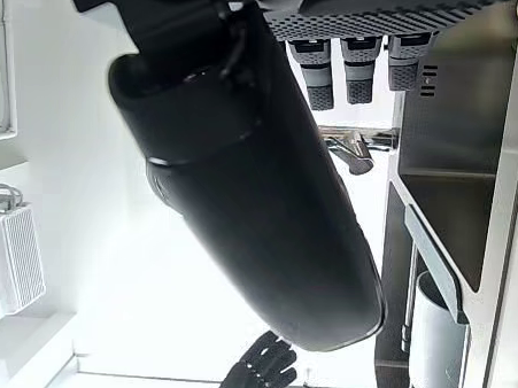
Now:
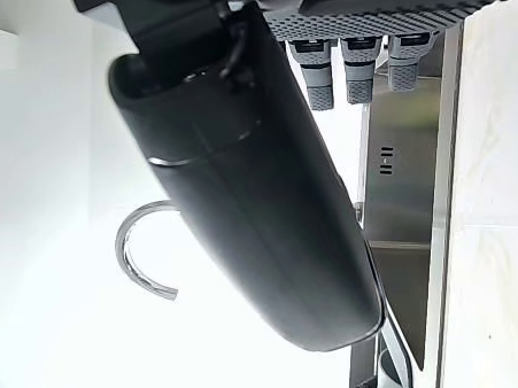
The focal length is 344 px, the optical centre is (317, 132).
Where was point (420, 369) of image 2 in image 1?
[474, 290]
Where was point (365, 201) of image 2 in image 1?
[405, 125]
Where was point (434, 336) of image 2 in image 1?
[498, 257]
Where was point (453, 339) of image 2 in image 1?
out of view
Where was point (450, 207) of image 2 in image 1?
out of view
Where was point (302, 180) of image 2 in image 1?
on the gripper
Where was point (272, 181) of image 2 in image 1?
on the gripper
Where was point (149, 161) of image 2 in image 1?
on the gripper
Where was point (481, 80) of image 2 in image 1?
out of view
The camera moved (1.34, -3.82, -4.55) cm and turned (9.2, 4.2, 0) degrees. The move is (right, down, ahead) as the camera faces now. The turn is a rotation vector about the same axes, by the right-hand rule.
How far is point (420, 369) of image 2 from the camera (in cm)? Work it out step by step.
In image 1: (474, 290)
Lens distortion: small
Without the rotation = (474, 290) rotated by (-9.2, -4.2, 0) degrees = (457, 356)
Disparity in x = 457 − 420 = 37 px
Pixels from centre = 457 − 317 = 140 px
Depth = (focal length × move right − pixels from centre × move ahead) ÷ disparity = (344 × 1.34 − 140 × (-4.55)) ÷ 37 = (460.96 − (-637)) ÷ 37 = 1097.96 ÷ 37 = 29.7 cm
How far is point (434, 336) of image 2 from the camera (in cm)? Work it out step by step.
In image 1: (498, 257)
Lens distortion: small
Without the rotation = (498, 257) rotated by (-9.2, -4.2, 0) degrees = (479, 318)
Disparity in x = 479 − 434 = 45 px
Pixels from centre = 479 − 317 = 162 px
Depth = (focal length × move right − pixels from centre × move ahead) ÷ disparity = (344 × 1.34 − 162 × (-4.55)) ÷ 45 = (460.96 − (-737.1)) ÷ 45 = 1198.06 ÷ 45 = 26.6 cm
